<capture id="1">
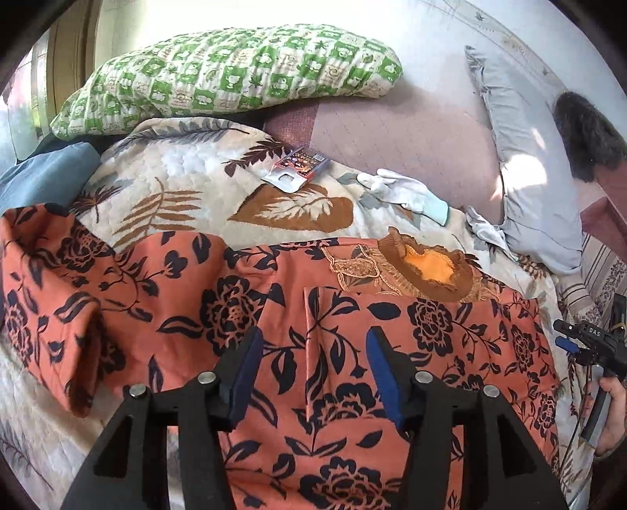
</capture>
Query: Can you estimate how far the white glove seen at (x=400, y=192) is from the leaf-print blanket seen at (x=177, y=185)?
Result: Measured point to point, the leaf-print blanket seen at (x=177, y=185) and the white glove seen at (x=400, y=192) are 13.8 inches apart.
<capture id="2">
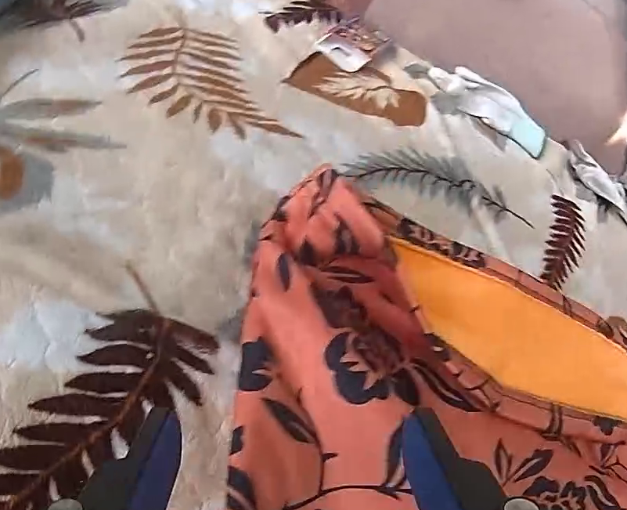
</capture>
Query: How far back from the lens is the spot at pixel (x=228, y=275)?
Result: The spot at pixel (x=228, y=275) appears at a camera distance of 10.6 inches.
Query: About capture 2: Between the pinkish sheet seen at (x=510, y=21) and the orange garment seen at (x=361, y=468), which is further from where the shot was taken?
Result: Between the orange garment seen at (x=361, y=468) and the pinkish sheet seen at (x=510, y=21), the more distant from the lens is the pinkish sheet.
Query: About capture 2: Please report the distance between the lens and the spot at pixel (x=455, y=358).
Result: The scene depth at the spot at pixel (x=455, y=358) is 9.9 inches.
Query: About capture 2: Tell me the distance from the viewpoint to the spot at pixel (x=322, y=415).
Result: The picture puts the spot at pixel (x=322, y=415) at a depth of 8.2 inches.
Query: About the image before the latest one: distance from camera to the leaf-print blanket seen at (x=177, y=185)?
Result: From the lens, the leaf-print blanket seen at (x=177, y=185) is about 10.9 inches away.
